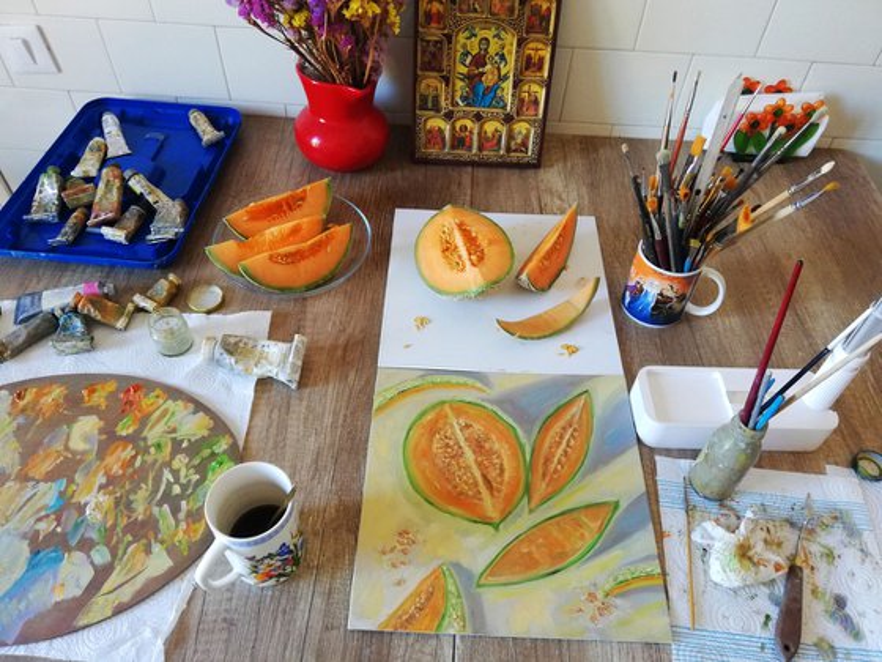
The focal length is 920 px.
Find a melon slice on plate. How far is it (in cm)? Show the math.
Location: (263, 243)
Edges: (211, 260), (323, 221)
Span in the image = √((323 − 211)² + (260 − 221)²) = 119 px
Real span ≈ 13.6 cm
Distance = focal length × real span / span in the image = 920 × 13.6 / 119 = 105.1 cm
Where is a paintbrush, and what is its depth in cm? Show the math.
Location: (770, 345)
Edges: (742, 424), (800, 260)
Span in the image = √((800 − 742)² + (424 − 260)²) = 174 px
Real span ≈ 15.4 cm
Distance = focal length × real span / span in the image = 920 × 15.4 / 174 = 81.4 cm
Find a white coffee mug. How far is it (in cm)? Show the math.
Location: (257, 547)
Edges: (248, 582), (255, 462)
Span in the image = √((255 − 248)² + (582 − 462)²) = 120 px
Real span ≈ 10.3 cm
Distance = focal length × real span / span in the image = 920 × 10.3 / 120 = 79.0 cm
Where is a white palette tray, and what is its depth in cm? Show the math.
Location: (715, 404)
Edges: (630, 397), (838, 423)
Span in the image = √((838 − 630)² + (423 − 397)²) = 210 px
Real span ≈ 20.9 cm
Distance = focal length × real span / span in the image = 920 × 20.9 / 210 = 91.6 cm
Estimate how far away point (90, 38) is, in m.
1.209
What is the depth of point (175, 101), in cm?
127.8
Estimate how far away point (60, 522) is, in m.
0.850
